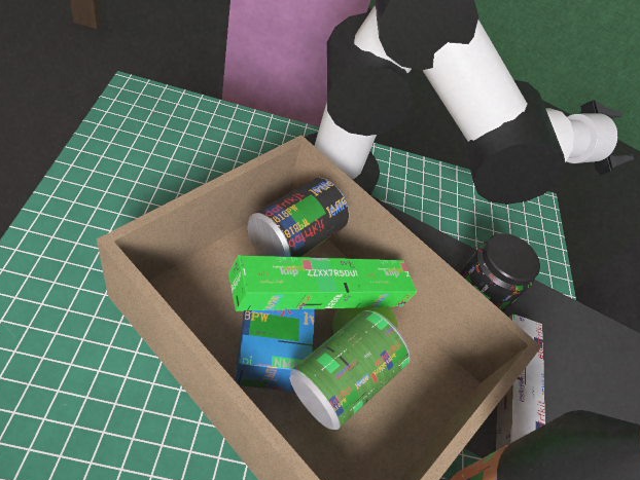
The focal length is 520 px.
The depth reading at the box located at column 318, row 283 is 54.6 centimetres.
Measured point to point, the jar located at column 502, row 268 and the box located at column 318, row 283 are 26.8 centimetres apart.
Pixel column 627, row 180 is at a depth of 246.2 centimetres.
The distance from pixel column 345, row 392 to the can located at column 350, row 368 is 2.3 centimetres.
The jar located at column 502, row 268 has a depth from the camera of 66.8 centimetres.
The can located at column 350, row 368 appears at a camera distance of 50.3 centimetres.
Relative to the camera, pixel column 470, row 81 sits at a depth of 59.6 centimetres.
